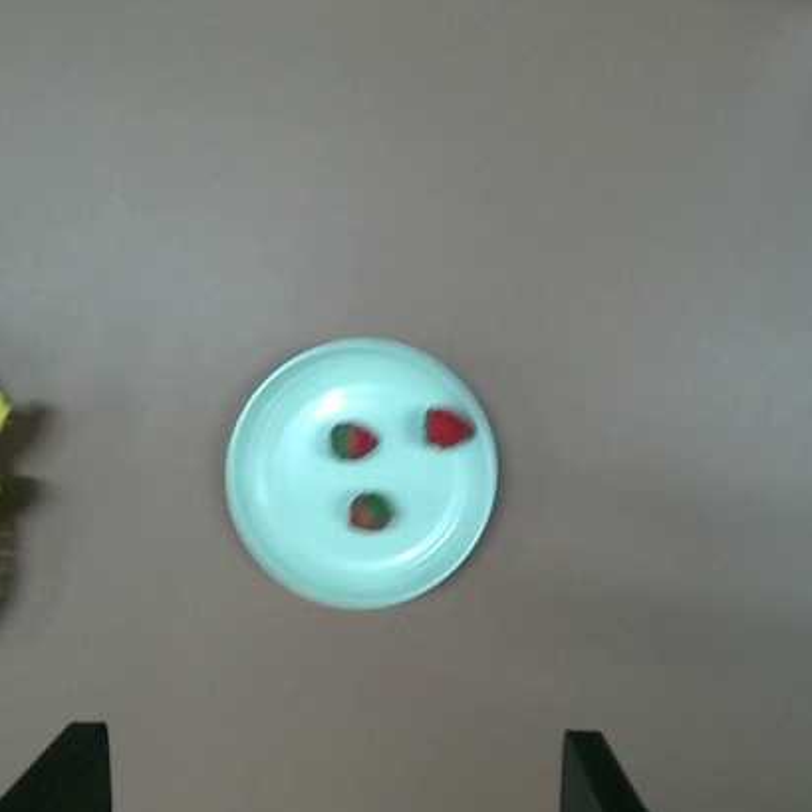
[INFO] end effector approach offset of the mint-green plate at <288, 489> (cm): 43.4
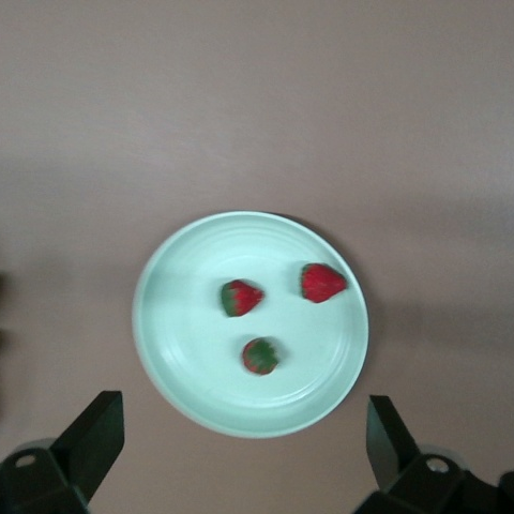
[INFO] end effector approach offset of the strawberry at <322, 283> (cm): 16.7
